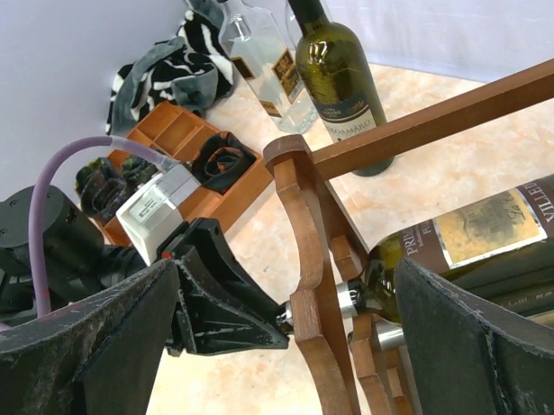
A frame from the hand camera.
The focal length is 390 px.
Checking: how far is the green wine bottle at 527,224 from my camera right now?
around 22.9cm
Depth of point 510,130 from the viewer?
around 48.4cm
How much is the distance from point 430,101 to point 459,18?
around 11.3cm
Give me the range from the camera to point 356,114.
around 44.9cm
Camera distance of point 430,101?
around 56.7cm
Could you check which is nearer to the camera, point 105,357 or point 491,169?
point 105,357
